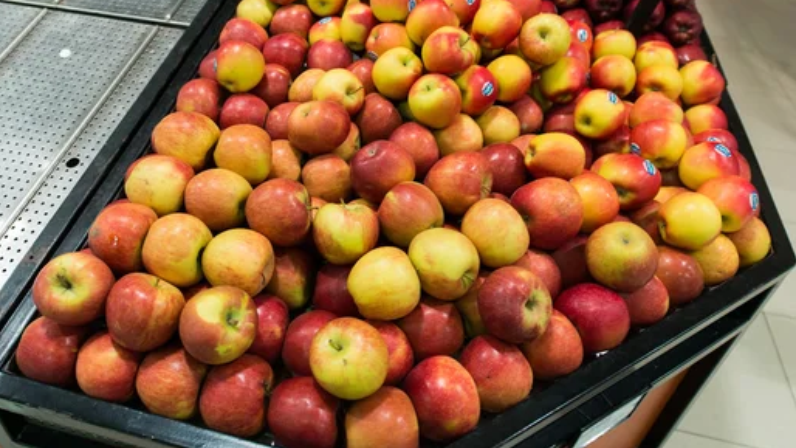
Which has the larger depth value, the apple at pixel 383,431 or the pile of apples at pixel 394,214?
Of the pair the apple at pixel 383,431 and the pile of apples at pixel 394,214, the one farther out is the pile of apples.
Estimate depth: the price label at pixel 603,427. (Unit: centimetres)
The depth of the price label at pixel 603,427 is 85.9 cm.
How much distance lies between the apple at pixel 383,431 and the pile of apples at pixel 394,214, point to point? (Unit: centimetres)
The direct distance between the apple at pixel 383,431 and the pile of apples at pixel 394,214 works out to 21.1 cm.
